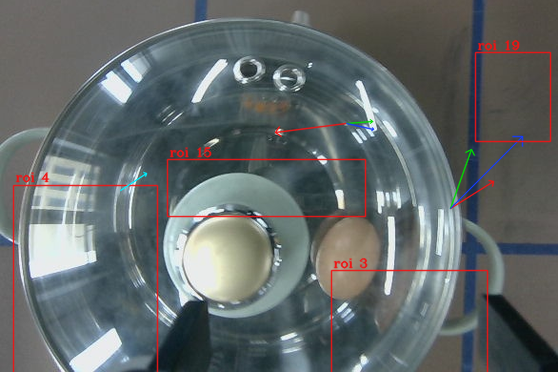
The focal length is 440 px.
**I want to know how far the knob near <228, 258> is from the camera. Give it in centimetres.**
18

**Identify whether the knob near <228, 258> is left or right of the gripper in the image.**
left

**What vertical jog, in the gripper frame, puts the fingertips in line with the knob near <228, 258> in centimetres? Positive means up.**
1

